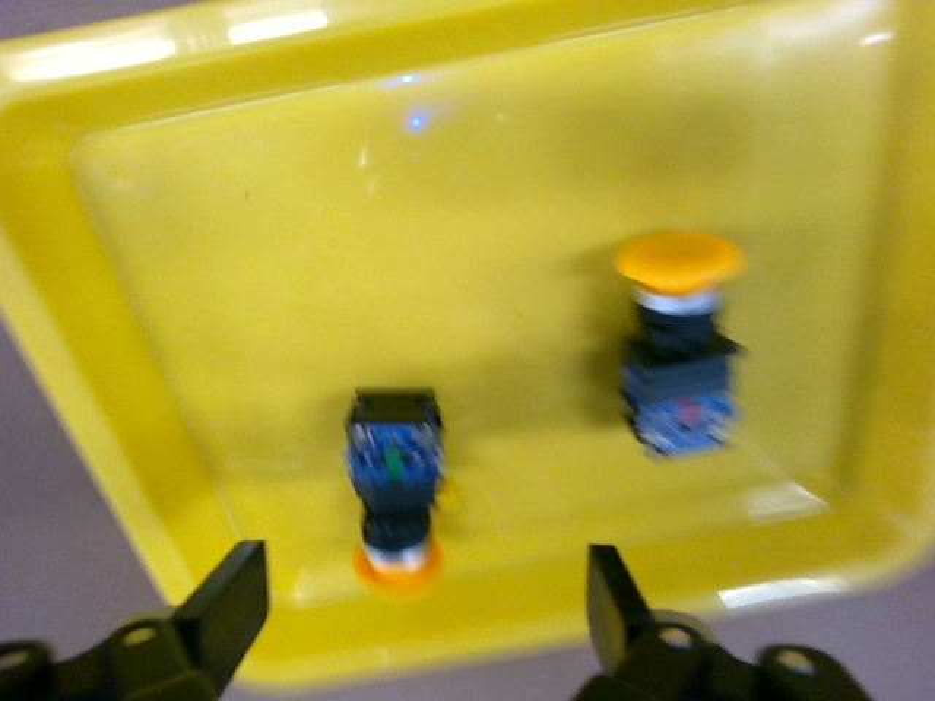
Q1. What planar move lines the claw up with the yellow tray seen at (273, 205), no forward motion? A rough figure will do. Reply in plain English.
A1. The offset is 2 in left and 4 in up.

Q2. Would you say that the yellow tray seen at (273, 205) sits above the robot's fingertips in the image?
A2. Yes.

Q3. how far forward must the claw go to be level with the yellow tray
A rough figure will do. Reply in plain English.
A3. Still 2 in.

